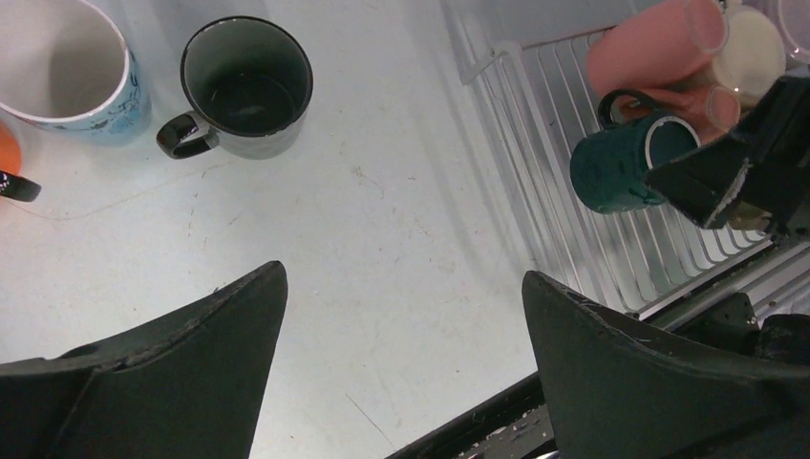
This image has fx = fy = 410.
[request] If a robot told to pick up whichever of the teal mug at <628, 148> or the orange mug at <18, 188> is on the left grabbed the wrong one, which did it grab?
A. the orange mug
B. the teal mug
[reply] B
[request] To push the orange mug at <18, 188> toward the teal mug at <628, 148>, should I put my hand on the left or right side of the orange mug at <18, 188>, as seen from the camera?
A. left
B. right
[reply] A
